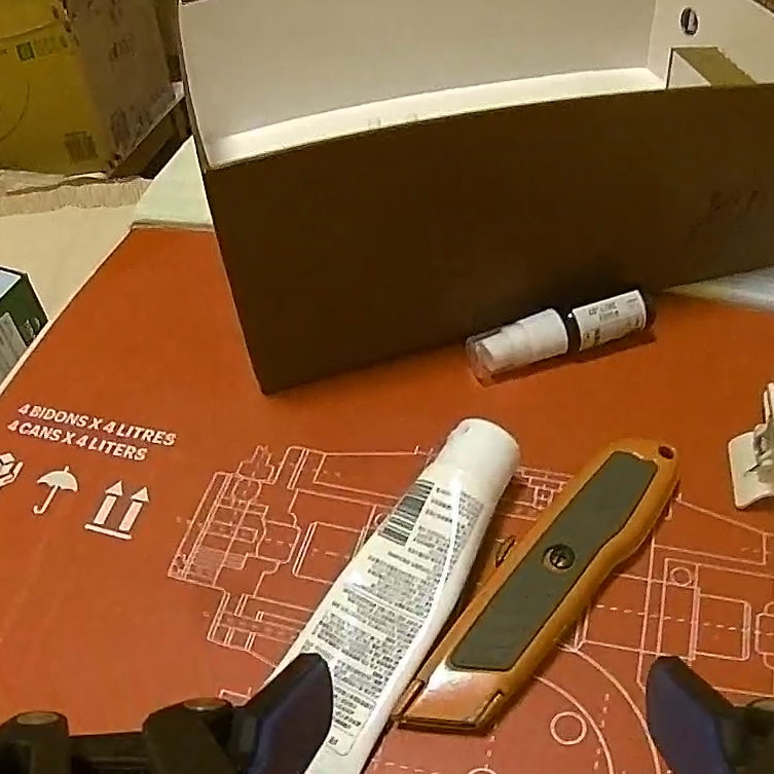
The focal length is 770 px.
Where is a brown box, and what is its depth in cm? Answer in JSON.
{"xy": [445, 143], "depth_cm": 25.8}
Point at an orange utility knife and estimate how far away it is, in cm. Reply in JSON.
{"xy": [604, 514], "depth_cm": 27.4}
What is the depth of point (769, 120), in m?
0.302
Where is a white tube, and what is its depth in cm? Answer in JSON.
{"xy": [376, 626], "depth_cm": 25.3}
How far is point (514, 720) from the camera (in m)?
0.246
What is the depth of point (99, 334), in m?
0.351
